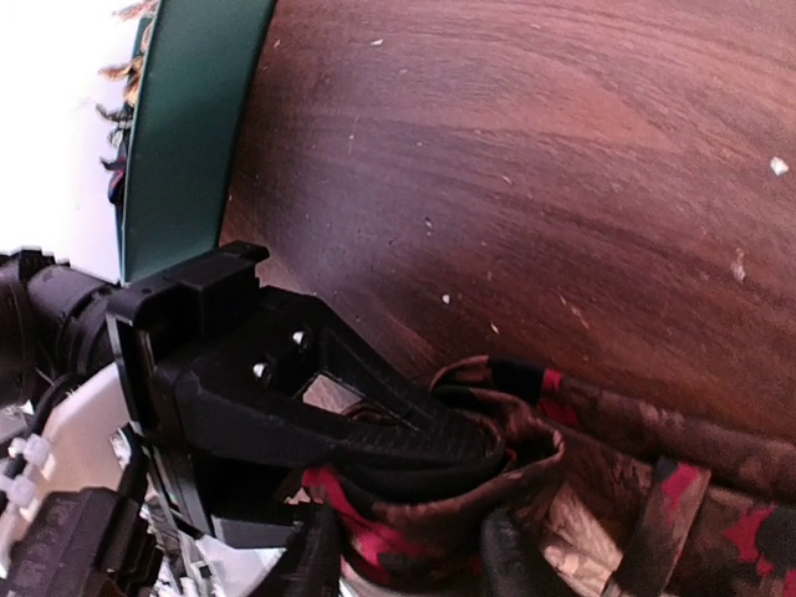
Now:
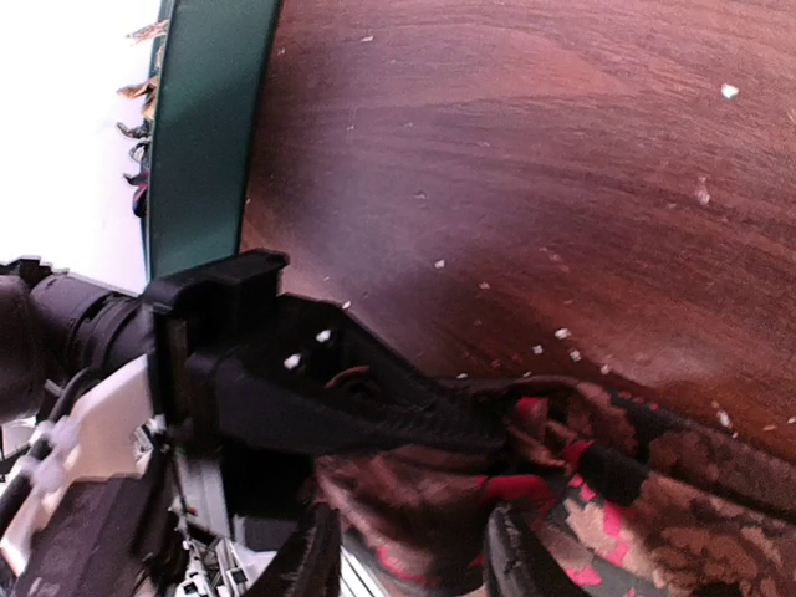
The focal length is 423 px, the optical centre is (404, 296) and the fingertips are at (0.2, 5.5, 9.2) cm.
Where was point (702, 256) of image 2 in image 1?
[729, 331]
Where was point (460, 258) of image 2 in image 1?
[468, 296]
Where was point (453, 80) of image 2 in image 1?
[474, 103]
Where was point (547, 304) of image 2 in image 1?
[563, 357]
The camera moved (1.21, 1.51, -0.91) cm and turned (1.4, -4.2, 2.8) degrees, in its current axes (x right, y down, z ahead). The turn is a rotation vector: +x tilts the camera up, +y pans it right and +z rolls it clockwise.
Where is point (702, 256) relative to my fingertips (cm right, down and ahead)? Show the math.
In image 1: (729, 331)
Lens distortion: too large to triangulate
Depth ≈ 8.0 cm
Right of the camera ≈ 6.8 cm
Down from the camera ≈ -0.9 cm
From the fingertips = (right, down, depth) - fingertips = (6.8, -0.9, 8.0) - (0.2, 5.5, 9.2) = (6.6, -6.4, -1.2) cm
Between the fingers? no
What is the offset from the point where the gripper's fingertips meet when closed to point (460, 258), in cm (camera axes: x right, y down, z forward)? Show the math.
In image 1: (468, 296)
Lens distortion: small
Without the rotation = (468, 296) rotated by (-1.4, 4.2, -2.8) degrees = (500, 302)
Disparity in y = 302 - 258 = 44 px
Pixels from centre = 302 - 296 = 6 px
Depth = (focal length * move down - pixels from centre * move ahead) / disparity = (423 * 1.51 - 6 * (-0.91)) / 44 = (638.73 - (-5.46)) / 44 = 644.19 / 44 = 14.6 cm
Right of the camera = (x - centre x) * depth / focal length = (460 - 404) * 14.6 / 423 = 1.9 cm
Down from the camera = (y - centre y) * depth / focal length = (258 - 296) * 14.6 / 423 = -1.3 cm
From the fingertips = (right, down, depth) - fingertips = (1.9, -1.3, 14.6) - (0.2, 5.5, 9.2) = (1.7, -6.8, 5.4) cm
Between the fingers? no
